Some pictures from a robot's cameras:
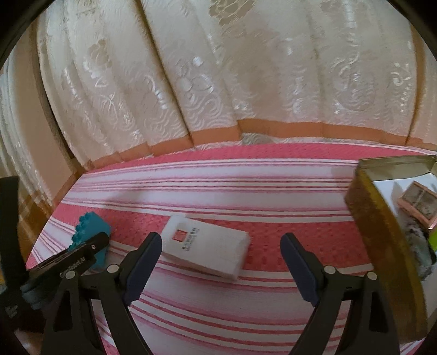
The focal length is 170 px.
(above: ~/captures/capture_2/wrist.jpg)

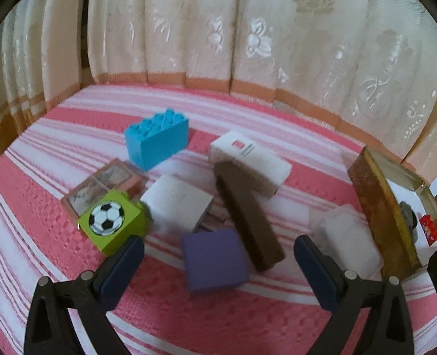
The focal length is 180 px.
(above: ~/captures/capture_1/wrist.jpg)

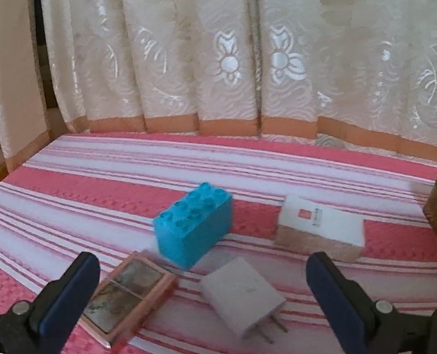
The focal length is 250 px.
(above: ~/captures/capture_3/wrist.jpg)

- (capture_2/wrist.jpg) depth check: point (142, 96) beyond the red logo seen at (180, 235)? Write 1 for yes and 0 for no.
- 1
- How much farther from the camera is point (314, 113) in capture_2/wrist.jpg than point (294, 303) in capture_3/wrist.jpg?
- 3.1 in
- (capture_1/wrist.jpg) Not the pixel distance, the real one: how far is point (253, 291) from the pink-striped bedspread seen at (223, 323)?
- 1.2 in
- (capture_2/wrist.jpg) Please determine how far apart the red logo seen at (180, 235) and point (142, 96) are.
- 9.6 in
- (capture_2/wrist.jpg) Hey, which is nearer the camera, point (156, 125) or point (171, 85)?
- Point (171, 85)
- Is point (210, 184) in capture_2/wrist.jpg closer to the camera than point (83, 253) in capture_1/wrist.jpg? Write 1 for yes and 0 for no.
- 0
